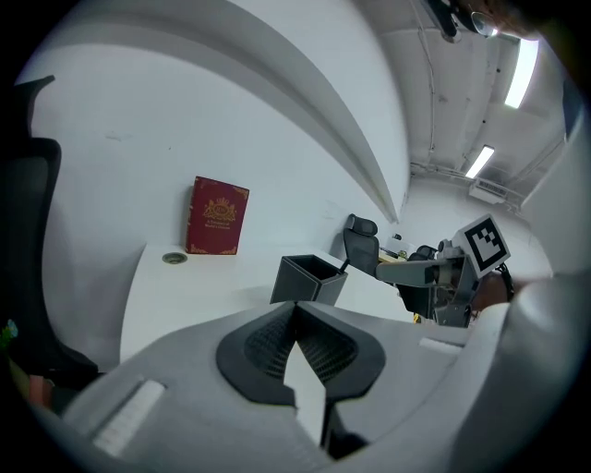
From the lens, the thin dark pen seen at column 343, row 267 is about 23.2 cm away.
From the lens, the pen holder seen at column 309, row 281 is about 18.8 cm away.
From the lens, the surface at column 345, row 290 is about 40.7 cm away.
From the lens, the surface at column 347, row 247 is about 100.2 cm away.
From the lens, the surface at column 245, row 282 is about 31.5 cm away.
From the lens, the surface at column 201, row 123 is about 29.3 cm away.
